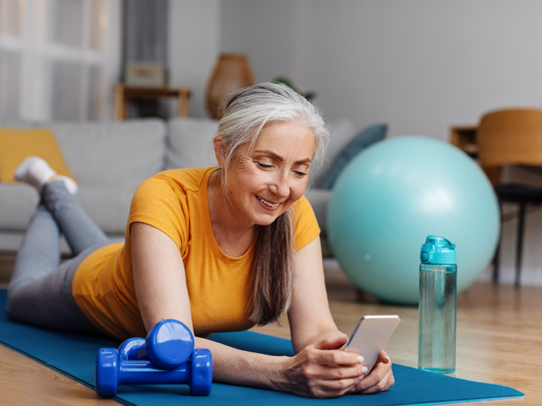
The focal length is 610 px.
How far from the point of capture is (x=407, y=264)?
2.31m

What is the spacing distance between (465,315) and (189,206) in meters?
1.53

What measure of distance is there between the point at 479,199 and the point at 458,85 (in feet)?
6.33

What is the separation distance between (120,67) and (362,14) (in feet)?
7.35

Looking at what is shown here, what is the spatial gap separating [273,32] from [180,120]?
174 centimetres

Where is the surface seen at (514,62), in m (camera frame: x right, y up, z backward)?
(1.54, 0.88, -3.84)

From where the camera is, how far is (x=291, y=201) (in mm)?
1184

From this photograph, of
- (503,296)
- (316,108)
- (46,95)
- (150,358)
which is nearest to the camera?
(150,358)

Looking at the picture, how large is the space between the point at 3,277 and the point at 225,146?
2738 millimetres

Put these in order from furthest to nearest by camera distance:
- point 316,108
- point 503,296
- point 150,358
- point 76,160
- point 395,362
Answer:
point 76,160 → point 503,296 → point 395,362 → point 316,108 → point 150,358

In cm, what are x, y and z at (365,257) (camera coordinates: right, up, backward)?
(37, -21, -241)

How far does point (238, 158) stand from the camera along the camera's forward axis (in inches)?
45.6

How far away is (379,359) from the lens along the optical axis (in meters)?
1.06

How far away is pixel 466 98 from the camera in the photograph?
409 centimetres

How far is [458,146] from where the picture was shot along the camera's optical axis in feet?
12.2

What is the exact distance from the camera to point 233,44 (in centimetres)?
584

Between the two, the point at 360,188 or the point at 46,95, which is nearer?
the point at 360,188

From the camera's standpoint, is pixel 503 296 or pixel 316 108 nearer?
pixel 316 108

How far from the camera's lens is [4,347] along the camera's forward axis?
59.9 inches

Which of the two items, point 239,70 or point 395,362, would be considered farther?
point 239,70

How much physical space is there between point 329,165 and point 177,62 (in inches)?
113

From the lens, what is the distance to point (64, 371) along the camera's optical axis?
1260mm

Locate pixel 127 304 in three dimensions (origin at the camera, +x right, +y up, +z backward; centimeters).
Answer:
(-33, -23, -139)
